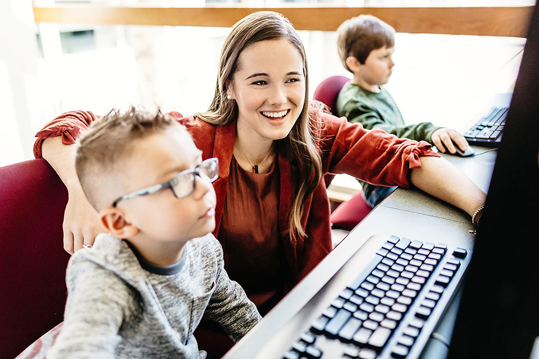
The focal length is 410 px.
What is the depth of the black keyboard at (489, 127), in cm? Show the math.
Opposite edges: (463, 134), (502, 134)
Real size ≈ 14.3 cm
Size in pixels = 502 - 463 = 39 px
Depth = focal length * real size / size in pixels = 410 * 14.3 / 39 = 150.3 cm
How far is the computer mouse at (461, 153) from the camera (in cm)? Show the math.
Opposite edges: (455, 150), (475, 152)
Real size ≈ 6.6 cm
Size in pixels = sqrt((475 - 455)^2 + (152 - 150)^2) = 20 px
Depth = focal length * real size / size in pixels = 410 * 6.6 / 20 = 135.3 cm
